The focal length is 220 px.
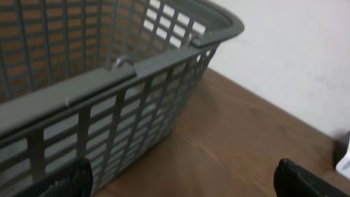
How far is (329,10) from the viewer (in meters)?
0.544

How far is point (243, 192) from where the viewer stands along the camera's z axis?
1.426ft

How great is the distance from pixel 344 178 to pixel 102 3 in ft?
2.246

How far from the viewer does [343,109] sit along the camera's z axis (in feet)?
2.003

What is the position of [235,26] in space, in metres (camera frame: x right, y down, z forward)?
(0.085, -0.102, 0.310)

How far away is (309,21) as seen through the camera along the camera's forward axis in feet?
1.890

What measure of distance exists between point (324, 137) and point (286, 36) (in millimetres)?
319

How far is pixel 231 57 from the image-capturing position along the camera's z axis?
0.732 metres

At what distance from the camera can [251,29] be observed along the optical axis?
0.662 metres

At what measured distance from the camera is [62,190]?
0.078 meters

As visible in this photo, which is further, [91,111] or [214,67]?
[214,67]

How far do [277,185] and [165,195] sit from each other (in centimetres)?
33.0

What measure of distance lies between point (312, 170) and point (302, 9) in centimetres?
41.3

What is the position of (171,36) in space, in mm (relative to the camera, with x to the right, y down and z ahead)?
(-7, -118, 425)

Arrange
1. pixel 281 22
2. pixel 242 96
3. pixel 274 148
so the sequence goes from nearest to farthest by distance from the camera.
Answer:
pixel 274 148, pixel 281 22, pixel 242 96

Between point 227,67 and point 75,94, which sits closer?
point 75,94

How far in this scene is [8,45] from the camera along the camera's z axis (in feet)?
1.139

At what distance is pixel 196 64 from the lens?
0.293 metres

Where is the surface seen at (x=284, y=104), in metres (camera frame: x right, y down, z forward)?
(0.347, 0.019, 0.696)

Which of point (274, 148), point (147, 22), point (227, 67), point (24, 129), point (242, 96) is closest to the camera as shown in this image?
point (24, 129)

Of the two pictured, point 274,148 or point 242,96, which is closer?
point 274,148

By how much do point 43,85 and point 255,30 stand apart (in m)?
0.572

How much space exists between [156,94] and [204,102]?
0.375 meters
